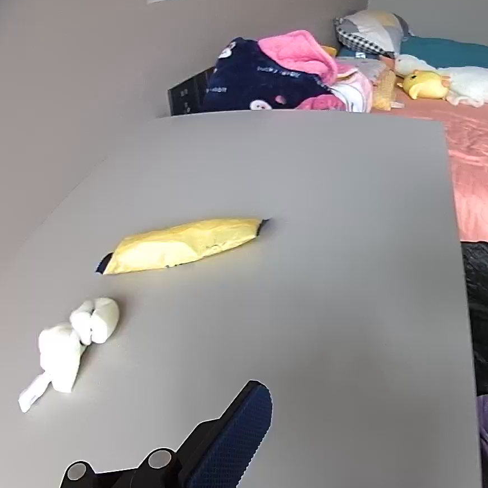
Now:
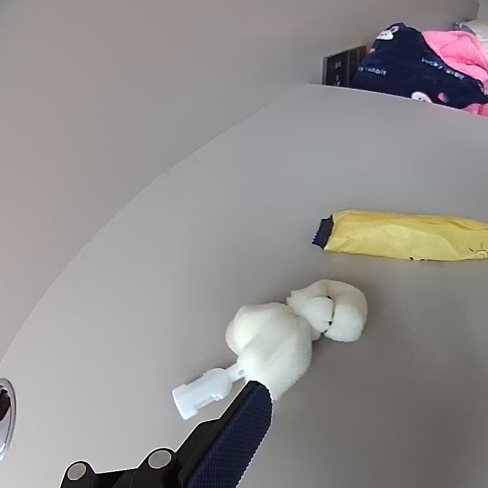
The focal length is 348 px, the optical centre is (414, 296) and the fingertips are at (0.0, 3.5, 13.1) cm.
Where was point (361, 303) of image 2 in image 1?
[112, 313]
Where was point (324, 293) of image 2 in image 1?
[90, 309]
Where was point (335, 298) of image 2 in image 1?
[92, 312]
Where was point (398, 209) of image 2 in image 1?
[164, 225]
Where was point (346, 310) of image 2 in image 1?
[96, 320]
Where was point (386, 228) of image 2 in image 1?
[141, 246]
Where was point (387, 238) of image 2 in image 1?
[143, 254]
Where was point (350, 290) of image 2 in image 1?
[106, 303]
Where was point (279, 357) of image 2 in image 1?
[58, 362]
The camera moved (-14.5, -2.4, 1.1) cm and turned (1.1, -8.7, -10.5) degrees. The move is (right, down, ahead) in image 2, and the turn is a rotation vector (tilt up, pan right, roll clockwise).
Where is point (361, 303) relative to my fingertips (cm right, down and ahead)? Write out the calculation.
In image 1: (112, 313)
Lens distortion: too large to triangulate
Depth ≈ 18.2 cm
Right of the camera = (x - centre x) × depth / focal length = (361 - 414) × 18.2 / 348 = -2.8 cm
Down from the camera = (y - centre y) × depth / focal length = (303 - 296) × 18.2 / 348 = 0.4 cm
From the fingertips = (right, down, depth) - fingertips = (-2.8, 0.4, 18.2) - (0.0, 3.5, 13.1) = (-2.8, -3.1, 5.1) cm
Would the fingertips close on that exact spot? no
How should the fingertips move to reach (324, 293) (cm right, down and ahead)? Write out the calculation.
In image 1: (90, 309)
Lens distortion: too large to triangulate
Depth ≈ 17.4 cm
Right of the camera = (x - centre x) × depth / focal length = (324 - 414) × 17.4 / 348 = -4.5 cm
Down from the camera = (y - centre y) × depth / focal length = (293 - 296) × 17.4 / 348 = -0.1 cm
From the fingertips = (right, down, depth) - fingertips = (-4.5, -0.1, 17.4) - (0.0, 3.5, 13.1) = (-4.5, -3.6, 4.3) cm
Would the fingertips close on that exact spot? no
